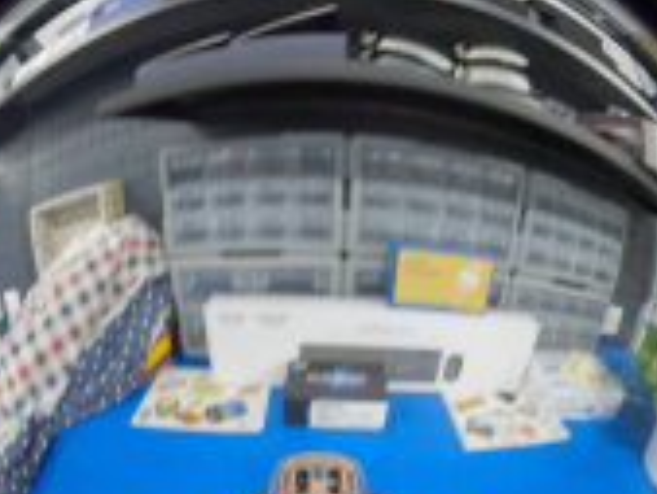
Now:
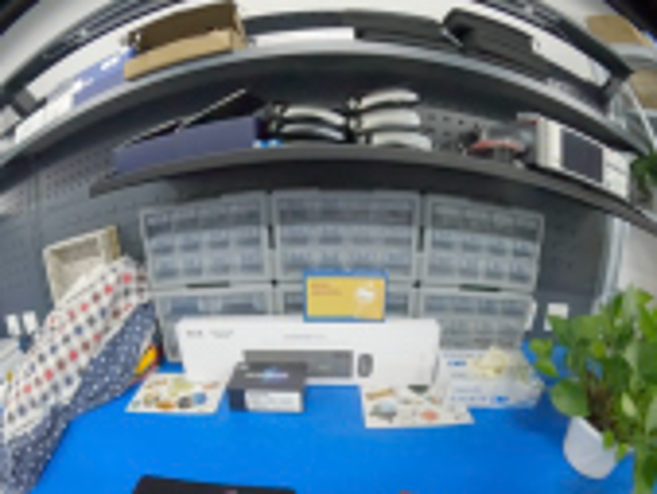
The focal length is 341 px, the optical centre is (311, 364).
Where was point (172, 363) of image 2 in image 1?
[192, 357]
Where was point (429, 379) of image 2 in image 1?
[517, 385]
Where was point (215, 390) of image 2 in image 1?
[257, 397]
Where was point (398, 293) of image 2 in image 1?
[493, 282]
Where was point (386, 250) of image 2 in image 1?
[485, 228]
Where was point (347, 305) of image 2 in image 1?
[446, 290]
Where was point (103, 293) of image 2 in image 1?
[101, 261]
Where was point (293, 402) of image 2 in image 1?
[377, 417]
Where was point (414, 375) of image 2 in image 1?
[503, 381]
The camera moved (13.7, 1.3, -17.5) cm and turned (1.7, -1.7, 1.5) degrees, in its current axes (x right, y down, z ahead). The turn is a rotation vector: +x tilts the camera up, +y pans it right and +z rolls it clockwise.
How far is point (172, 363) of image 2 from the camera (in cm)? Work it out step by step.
Same point in image 1: (192, 357)
Lens distortion: too large to triangulate
Depth ≈ 81.3 cm
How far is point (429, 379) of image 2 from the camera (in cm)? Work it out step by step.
Same point in image 1: (517, 385)
Lens distortion: too large to triangulate
Depth ≈ 69.6 cm
